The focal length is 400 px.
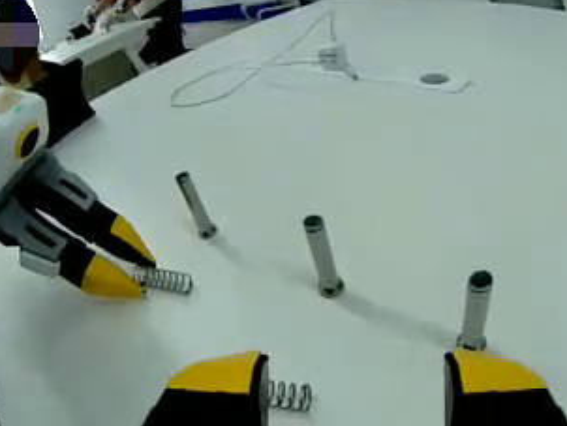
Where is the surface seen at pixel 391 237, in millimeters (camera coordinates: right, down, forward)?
(77, 18, 275)

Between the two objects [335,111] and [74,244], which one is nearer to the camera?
[74,244]

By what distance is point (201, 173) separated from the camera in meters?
0.415

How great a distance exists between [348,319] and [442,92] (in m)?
0.337

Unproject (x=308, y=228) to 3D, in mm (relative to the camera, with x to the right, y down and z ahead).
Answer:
(14, 8, 216)

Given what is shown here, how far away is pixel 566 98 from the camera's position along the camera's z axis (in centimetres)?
36.7

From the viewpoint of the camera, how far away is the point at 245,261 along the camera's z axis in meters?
0.293

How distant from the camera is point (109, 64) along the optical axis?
2.199 m

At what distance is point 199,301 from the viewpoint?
0.272 metres

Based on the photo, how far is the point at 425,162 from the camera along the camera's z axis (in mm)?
336

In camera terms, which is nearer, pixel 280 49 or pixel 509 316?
pixel 509 316

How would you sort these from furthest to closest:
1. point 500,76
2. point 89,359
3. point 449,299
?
point 500,76 > point 89,359 > point 449,299

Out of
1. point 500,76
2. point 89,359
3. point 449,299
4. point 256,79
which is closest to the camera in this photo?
point 449,299

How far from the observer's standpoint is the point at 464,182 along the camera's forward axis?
11.77 inches

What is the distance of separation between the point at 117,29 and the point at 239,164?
2406mm

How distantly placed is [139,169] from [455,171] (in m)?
0.355

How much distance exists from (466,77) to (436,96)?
76 millimetres

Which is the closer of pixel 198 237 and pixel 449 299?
pixel 449 299

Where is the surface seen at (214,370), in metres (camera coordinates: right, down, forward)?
(-0.019, 0.040, 0.094)

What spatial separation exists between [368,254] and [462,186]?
103 millimetres

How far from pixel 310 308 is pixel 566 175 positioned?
9.39 inches

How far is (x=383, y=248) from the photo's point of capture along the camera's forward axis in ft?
0.880

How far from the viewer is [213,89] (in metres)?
0.645
